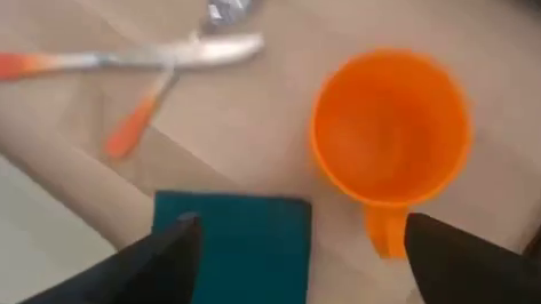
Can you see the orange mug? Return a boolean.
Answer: True
